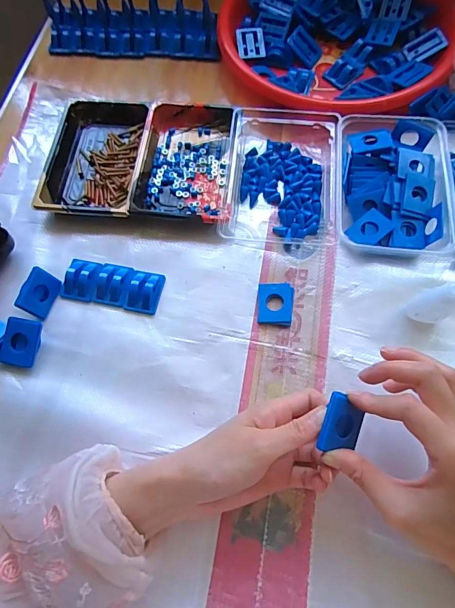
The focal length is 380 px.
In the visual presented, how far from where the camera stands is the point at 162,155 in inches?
17.85

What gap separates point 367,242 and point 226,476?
0.268 m

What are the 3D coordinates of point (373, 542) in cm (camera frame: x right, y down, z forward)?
(11.4, 18.7, 29.9)

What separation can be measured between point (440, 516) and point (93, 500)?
8.99 inches

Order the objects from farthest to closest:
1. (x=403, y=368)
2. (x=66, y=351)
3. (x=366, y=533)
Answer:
(x=66, y=351) > (x=366, y=533) > (x=403, y=368)

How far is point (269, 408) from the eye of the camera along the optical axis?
29.6cm

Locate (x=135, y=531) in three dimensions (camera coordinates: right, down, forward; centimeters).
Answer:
(-6.4, 15.9, 26.6)

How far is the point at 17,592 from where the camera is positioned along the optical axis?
0.810 ft

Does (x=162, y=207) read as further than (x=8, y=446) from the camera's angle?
Yes

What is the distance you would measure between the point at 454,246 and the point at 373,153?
13.7cm

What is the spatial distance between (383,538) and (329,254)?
0.256 m

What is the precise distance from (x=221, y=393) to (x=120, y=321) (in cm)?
12.5

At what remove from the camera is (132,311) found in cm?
38.6

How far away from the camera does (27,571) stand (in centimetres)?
24.4

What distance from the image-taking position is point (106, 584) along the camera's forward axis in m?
0.245

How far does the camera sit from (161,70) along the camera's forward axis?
52.2cm

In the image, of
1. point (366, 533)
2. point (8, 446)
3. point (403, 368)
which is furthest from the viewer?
point (8, 446)

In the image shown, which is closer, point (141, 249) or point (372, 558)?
point (372, 558)

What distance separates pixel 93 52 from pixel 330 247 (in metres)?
0.441

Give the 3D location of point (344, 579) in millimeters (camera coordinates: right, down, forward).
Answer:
(89, 210, 291)

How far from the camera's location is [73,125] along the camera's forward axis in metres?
0.481

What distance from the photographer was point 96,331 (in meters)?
0.381

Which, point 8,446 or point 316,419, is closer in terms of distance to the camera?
point 316,419
